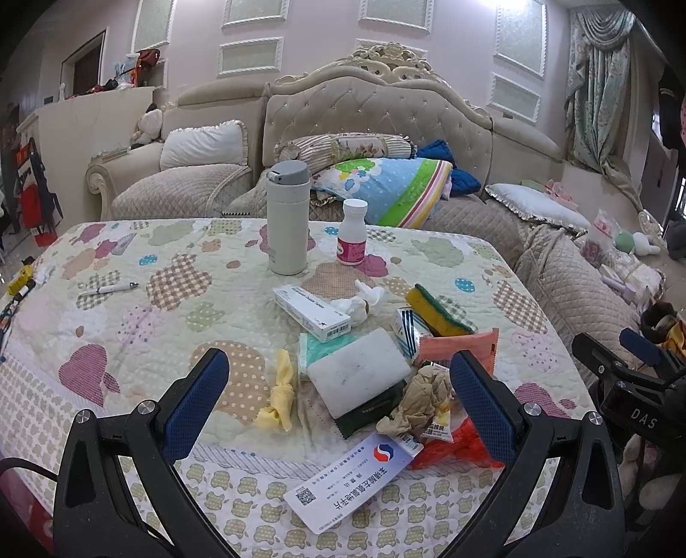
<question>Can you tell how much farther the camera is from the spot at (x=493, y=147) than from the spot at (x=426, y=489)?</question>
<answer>1239 millimeters</answer>
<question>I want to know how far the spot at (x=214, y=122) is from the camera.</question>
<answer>1400 millimeters</answer>
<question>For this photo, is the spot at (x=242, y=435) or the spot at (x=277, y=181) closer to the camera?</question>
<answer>The spot at (x=242, y=435)</answer>
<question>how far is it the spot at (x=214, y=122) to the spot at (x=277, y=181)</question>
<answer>1611 millimeters</answer>
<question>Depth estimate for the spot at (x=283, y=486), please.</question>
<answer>177 millimeters</answer>
